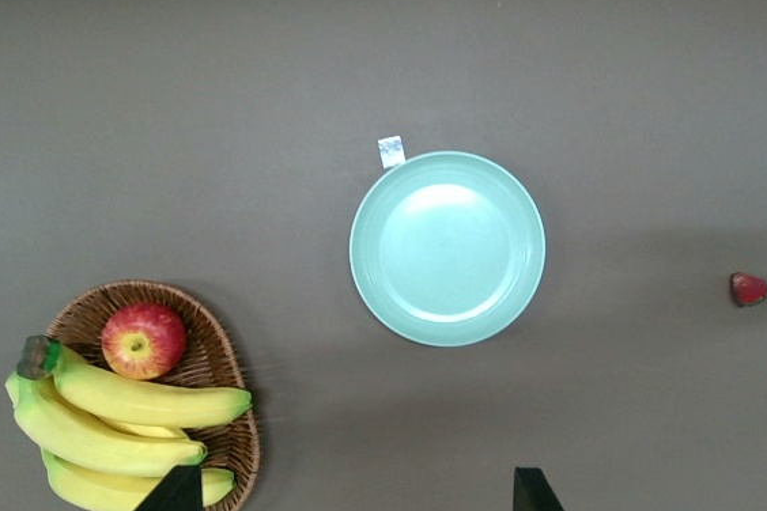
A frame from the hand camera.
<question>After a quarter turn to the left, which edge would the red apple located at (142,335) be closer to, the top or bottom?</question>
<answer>bottom</answer>
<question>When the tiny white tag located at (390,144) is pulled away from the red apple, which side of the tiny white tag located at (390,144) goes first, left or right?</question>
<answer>right</answer>
